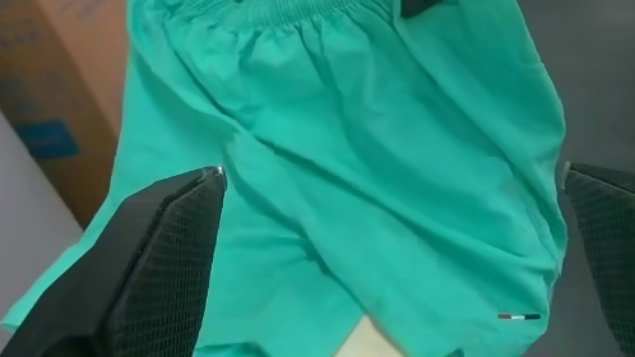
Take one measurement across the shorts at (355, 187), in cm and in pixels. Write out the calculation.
Real size ≈ 34.8 cm
Opposite edges: (124, 99), (561, 266)
Size in pixels = √((561 - 124)² + (266 - 99)²) = 468 px
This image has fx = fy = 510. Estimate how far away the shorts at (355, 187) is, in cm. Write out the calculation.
Depth = focal length × real size / size in pixels = 510 × 34.8 / 468 = 37.9 cm
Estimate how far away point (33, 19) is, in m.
1.121
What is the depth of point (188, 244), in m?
0.084
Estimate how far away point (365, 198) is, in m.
0.372
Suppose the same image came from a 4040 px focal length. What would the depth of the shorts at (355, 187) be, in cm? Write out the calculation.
Depth = focal length × real size / size in pixels = 4040 × 34.8 / 468 = 300.4 cm
